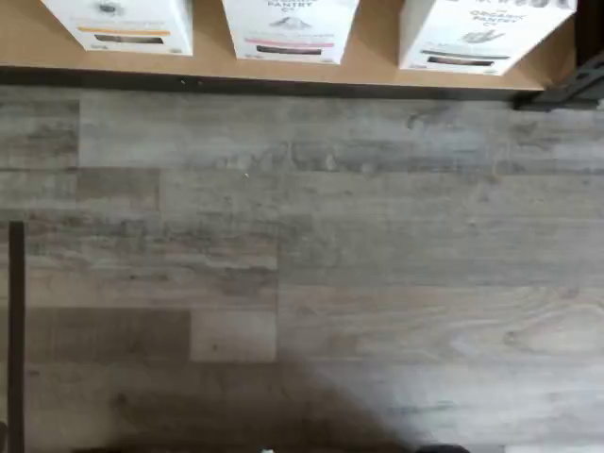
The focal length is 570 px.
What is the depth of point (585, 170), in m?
0.744
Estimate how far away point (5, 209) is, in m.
0.705
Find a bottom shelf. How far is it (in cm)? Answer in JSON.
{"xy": [377, 52], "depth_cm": 66.6}
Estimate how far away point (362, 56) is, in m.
0.665
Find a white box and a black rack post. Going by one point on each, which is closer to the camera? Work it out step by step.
White box: at (483, 31), depth ≈ 53.9 cm
Black rack post: at (566, 90), depth ≈ 66.7 cm
Depths: 53.9 < 66.7
Closer to the camera: white box
